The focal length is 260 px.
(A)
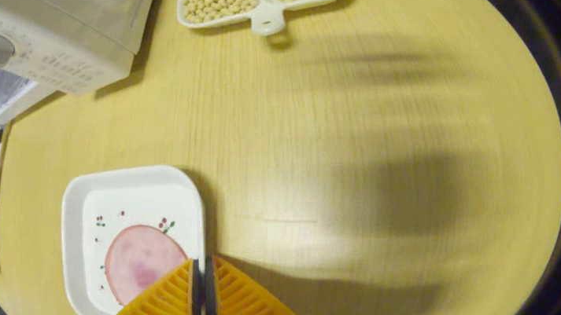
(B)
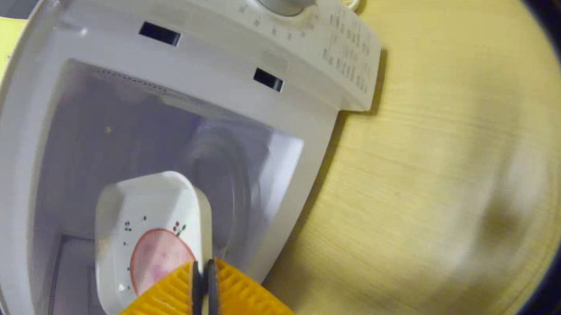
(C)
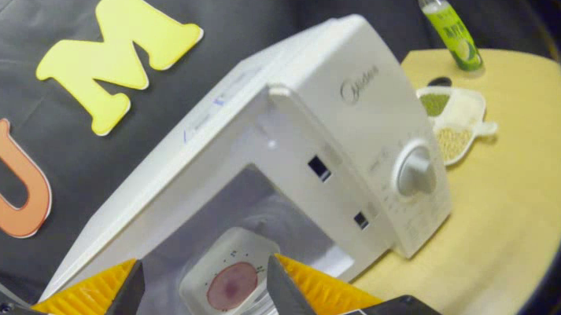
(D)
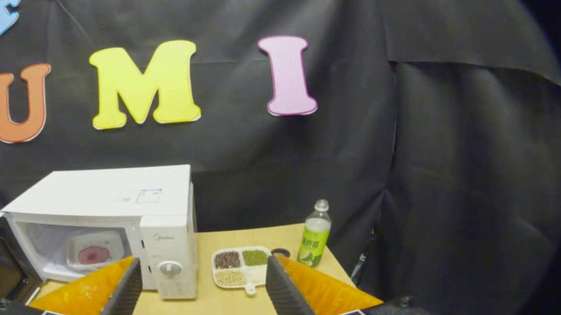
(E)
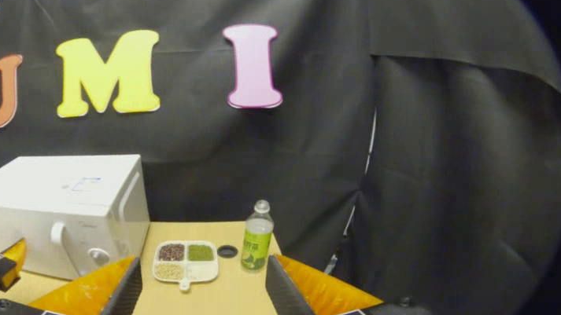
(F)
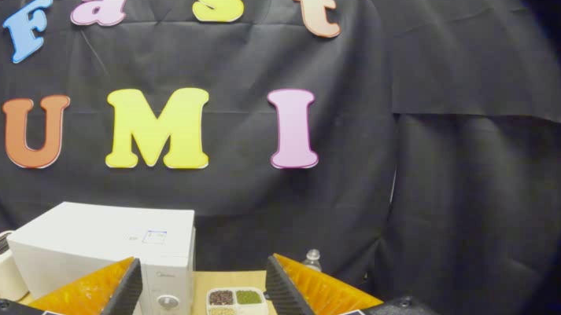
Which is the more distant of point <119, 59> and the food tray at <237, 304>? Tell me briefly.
Farther: point <119, 59>
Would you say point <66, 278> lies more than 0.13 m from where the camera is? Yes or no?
Yes.
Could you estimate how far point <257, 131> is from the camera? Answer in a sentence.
It's about 0.845 m away.
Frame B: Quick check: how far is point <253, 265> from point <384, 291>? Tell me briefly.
Estimated: 0.120 m.
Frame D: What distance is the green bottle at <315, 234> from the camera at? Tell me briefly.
Roughly 0.556 m from the viewpoint.
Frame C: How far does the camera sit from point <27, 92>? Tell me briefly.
About 0.351 m from the camera.
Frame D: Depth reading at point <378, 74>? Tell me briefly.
About 0.888 m from the camera.
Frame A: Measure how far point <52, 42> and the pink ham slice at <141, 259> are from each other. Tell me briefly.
Roughly 0.194 m.
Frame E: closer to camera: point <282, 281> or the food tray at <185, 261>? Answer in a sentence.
It looks like point <282, 281> is nearer.
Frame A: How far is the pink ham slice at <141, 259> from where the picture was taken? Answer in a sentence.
I'd say 0.144 m.
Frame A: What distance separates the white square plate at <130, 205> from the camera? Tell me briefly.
Around 0.159 m.
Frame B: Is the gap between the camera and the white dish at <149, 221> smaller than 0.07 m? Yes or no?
No.
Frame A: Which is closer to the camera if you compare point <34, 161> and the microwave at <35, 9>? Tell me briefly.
Looks like the microwave at <35, 9>.
